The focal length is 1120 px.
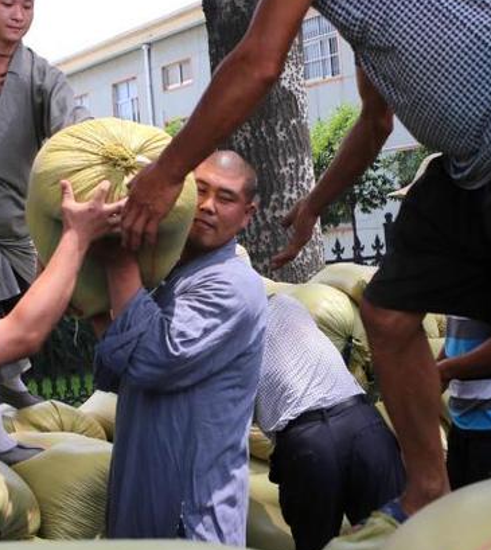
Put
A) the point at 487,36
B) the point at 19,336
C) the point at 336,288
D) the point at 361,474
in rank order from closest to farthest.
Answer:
the point at 487,36, the point at 19,336, the point at 361,474, the point at 336,288

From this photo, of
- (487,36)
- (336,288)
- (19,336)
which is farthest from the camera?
(336,288)

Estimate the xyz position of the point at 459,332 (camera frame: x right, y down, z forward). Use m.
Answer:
(0.69, 0.19, 3.68)

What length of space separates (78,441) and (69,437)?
0.09 metres

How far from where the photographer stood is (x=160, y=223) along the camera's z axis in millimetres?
2372

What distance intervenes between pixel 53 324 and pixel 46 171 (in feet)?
1.08

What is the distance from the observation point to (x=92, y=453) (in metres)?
3.80

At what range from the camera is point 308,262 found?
5580 millimetres

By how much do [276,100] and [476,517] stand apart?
4.13 m

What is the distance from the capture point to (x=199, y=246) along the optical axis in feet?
9.09

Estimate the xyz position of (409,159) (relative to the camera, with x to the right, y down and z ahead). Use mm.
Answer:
(2788, -1972, 19211)

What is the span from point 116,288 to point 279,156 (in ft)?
10.2

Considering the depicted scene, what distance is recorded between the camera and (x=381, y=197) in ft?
60.0

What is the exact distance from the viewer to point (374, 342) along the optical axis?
8.05ft

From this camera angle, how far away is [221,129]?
212cm

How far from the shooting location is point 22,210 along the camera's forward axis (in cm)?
397

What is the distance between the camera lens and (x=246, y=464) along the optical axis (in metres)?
2.73

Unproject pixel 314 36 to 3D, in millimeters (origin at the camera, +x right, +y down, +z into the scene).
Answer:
(1376, -4775, 22436)

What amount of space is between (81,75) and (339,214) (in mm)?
12913

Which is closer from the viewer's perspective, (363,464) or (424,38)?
(424,38)

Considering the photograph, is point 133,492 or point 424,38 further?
point 133,492

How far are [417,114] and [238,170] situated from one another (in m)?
0.85
